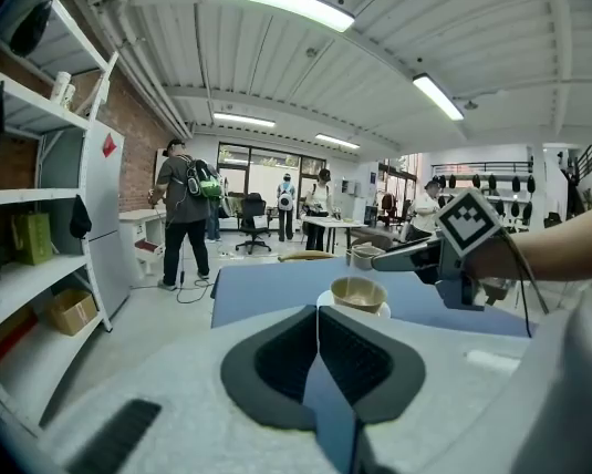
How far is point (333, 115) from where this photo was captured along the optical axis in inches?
116.10

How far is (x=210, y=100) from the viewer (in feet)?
7.401

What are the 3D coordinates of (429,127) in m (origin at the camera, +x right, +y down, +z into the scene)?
(2.781, -2.295, 2.429)

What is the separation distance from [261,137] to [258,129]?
28.2cm

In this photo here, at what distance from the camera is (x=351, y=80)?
5.851 feet

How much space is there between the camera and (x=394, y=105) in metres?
2.130

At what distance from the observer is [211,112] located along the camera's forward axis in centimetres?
297.4

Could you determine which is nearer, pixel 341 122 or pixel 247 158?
pixel 341 122

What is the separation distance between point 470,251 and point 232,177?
5.139 meters

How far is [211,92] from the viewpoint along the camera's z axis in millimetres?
2208

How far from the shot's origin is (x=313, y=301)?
0.364 meters

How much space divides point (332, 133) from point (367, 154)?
135.7 centimetres

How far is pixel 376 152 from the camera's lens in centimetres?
421.3

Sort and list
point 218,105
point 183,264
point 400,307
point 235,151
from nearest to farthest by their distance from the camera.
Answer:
1. point 400,307
2. point 183,264
3. point 218,105
4. point 235,151

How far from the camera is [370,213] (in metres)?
5.644

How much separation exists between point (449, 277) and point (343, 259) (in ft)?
1.570

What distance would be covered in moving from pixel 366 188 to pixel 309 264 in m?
5.630

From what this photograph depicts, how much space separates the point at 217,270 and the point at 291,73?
306.0cm

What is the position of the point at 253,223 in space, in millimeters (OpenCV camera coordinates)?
(-776, -250, 3059)

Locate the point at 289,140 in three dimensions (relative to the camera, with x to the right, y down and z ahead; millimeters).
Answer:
(-251, -2890, 4550)

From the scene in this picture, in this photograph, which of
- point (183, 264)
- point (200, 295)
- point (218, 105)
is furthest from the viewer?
point (218, 105)

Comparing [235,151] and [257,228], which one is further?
[235,151]

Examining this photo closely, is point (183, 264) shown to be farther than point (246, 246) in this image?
No
